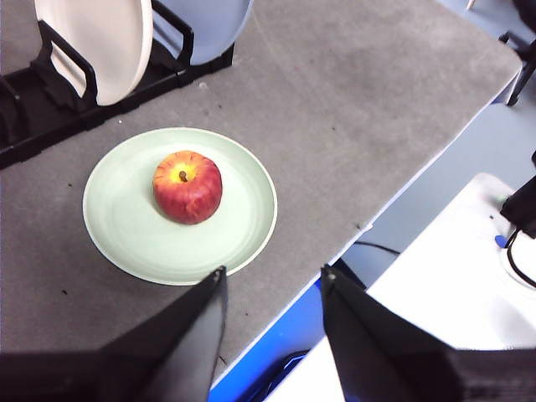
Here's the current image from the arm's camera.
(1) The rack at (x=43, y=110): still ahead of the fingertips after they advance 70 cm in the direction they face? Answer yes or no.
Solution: no
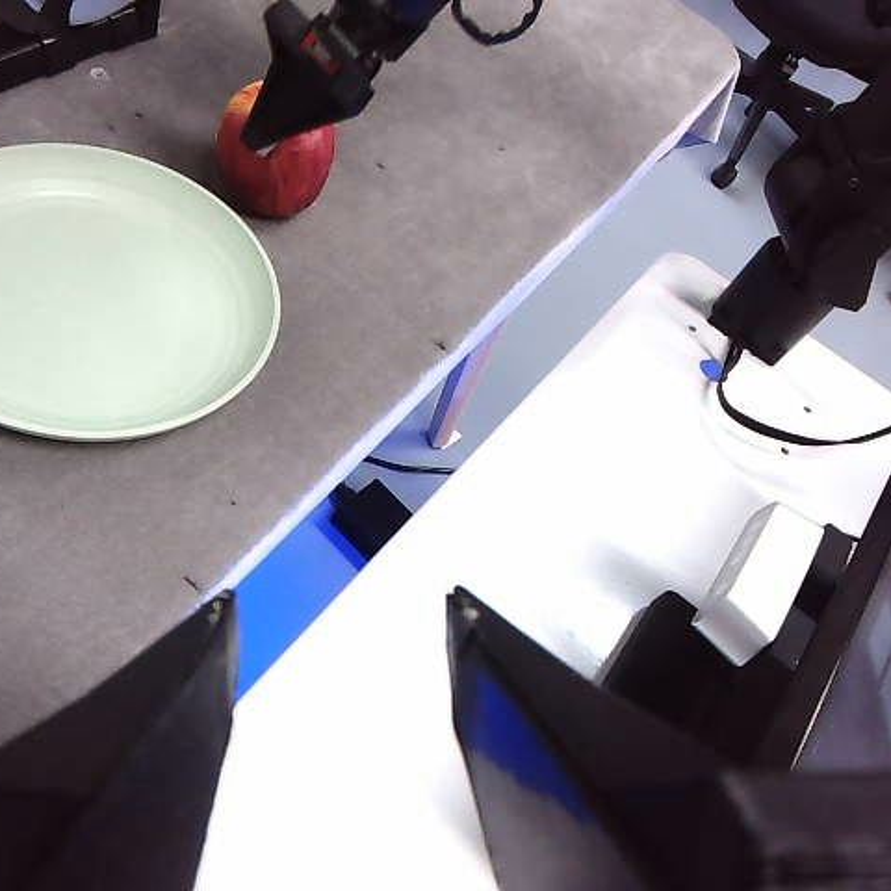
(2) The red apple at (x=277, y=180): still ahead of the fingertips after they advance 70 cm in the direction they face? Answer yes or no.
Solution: no
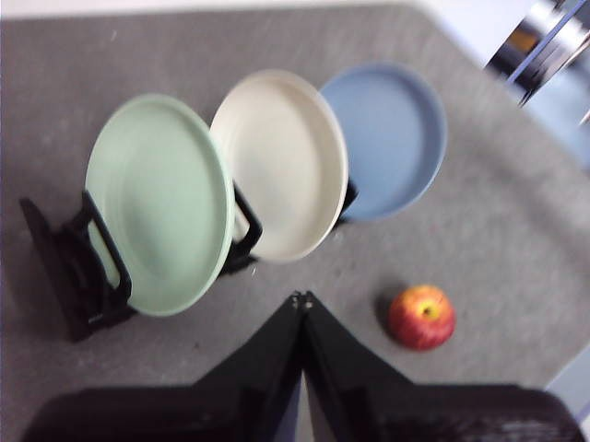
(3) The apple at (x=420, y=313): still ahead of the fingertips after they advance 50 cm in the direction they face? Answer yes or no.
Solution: no
